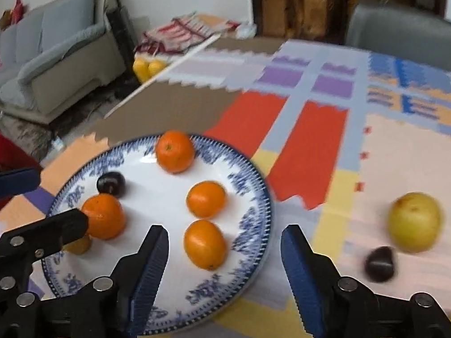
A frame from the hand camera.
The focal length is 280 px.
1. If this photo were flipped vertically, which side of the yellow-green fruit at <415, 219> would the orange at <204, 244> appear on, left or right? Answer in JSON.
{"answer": "left"}
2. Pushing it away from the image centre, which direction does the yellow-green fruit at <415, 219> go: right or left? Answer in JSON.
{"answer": "right"}
